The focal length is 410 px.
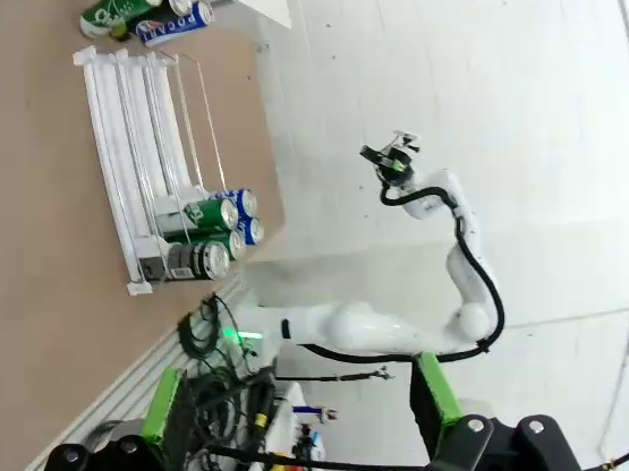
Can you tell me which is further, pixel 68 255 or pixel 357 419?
pixel 357 419

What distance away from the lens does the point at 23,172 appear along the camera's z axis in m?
0.407

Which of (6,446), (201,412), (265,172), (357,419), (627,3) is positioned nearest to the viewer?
(6,446)

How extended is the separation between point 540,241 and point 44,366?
2252 millimetres

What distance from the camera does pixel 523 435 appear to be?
0.289 feet

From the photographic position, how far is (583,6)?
5.306 ft

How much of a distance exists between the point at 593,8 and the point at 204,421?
2552 mm

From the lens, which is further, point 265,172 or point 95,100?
point 265,172

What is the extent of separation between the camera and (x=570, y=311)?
208.2 cm

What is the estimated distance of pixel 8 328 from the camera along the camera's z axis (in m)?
0.365

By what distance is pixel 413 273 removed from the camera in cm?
219.9

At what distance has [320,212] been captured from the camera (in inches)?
87.82

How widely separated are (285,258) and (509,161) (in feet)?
4.446

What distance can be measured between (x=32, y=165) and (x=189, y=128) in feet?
1.271

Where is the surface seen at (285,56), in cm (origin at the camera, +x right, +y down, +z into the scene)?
(-15.4, -94.7, 202.2)

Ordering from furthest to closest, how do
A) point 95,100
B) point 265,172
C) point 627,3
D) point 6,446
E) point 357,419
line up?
point 357,419
point 627,3
point 265,172
point 95,100
point 6,446

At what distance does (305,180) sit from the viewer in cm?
220.3

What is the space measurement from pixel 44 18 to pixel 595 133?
7.649 ft

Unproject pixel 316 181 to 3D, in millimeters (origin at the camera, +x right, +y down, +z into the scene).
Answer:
(12, -289, 2190)

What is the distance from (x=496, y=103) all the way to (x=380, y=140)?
645 millimetres

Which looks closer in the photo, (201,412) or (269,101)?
(201,412)

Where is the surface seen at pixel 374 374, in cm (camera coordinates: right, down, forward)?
(33.3, 76.7, 216.9)

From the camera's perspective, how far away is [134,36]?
24.37 inches
